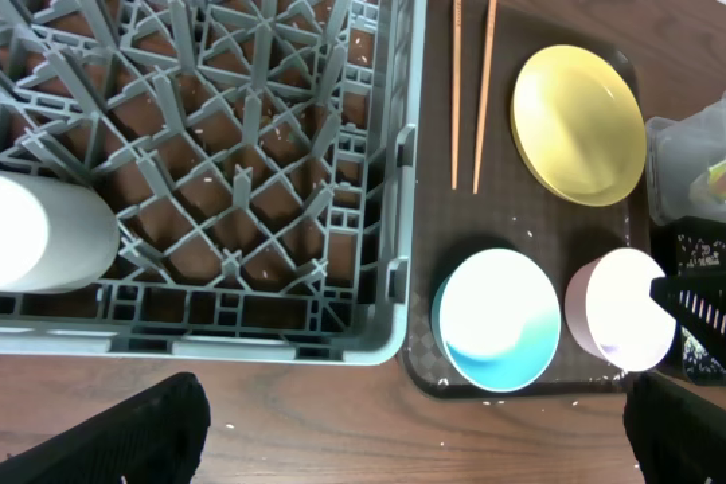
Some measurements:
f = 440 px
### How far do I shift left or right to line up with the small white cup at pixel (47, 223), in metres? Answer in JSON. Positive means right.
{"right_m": -0.186}

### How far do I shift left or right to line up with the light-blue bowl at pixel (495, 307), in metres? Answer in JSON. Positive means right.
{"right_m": 0.080}

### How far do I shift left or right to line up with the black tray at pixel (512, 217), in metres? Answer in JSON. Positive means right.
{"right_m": 0.104}

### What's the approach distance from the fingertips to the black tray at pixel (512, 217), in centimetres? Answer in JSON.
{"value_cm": 34.1}

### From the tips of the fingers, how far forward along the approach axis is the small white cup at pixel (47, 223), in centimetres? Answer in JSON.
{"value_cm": 13.2}

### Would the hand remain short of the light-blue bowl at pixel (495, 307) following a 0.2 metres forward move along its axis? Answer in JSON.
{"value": true}

